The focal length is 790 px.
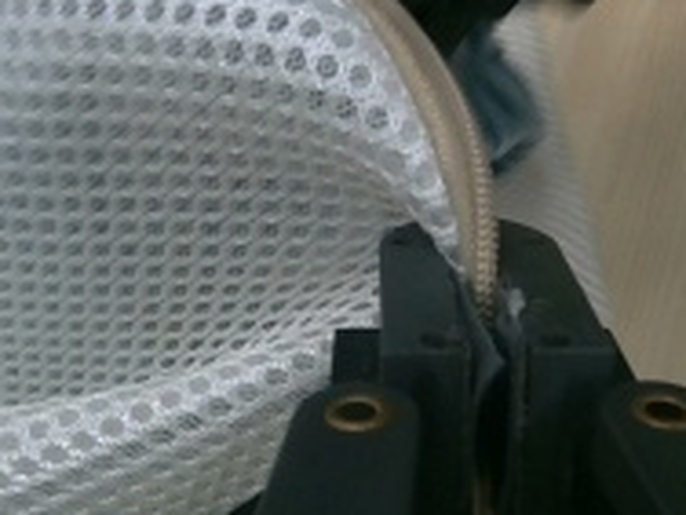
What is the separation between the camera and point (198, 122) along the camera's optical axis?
0.106 metres

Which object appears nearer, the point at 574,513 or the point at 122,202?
the point at 574,513

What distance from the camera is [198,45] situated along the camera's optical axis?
0.331ft

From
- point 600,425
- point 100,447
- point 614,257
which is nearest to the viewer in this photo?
point 600,425

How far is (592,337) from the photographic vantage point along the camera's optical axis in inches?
3.03

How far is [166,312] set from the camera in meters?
0.124

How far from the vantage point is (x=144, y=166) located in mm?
111

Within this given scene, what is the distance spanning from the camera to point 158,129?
10.7cm

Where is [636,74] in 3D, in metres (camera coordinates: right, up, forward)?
(0.100, 0.062, 0.262)

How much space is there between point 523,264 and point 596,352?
23mm

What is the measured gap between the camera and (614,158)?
246 mm

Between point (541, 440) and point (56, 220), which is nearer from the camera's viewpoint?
point (541, 440)

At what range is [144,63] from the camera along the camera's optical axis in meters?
0.101

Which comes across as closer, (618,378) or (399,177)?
(618,378)

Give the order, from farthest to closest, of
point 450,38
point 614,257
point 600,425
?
point 614,257
point 450,38
point 600,425

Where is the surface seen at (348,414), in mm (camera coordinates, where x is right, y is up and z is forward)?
(1, -14, 73)

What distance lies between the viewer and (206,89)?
0.339ft

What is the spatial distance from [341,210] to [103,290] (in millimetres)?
39

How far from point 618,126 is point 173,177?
0.183 meters

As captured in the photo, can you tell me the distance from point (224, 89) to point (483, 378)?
0.050 meters

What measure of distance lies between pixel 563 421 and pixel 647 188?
0.185 meters

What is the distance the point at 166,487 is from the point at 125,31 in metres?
0.059

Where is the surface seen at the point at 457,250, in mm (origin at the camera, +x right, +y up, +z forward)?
(15, 1, 99)
